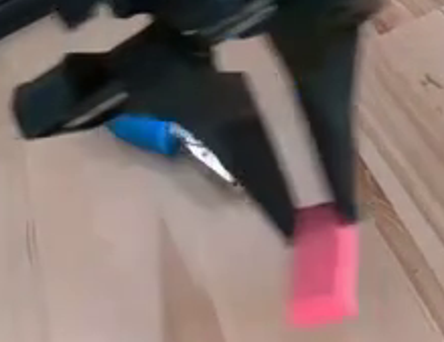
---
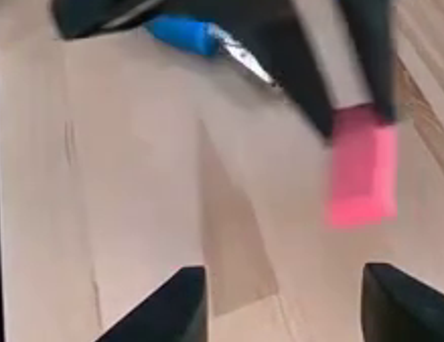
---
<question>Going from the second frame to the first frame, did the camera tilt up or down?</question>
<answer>up</answer>
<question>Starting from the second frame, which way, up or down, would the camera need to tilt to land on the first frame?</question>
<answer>up</answer>
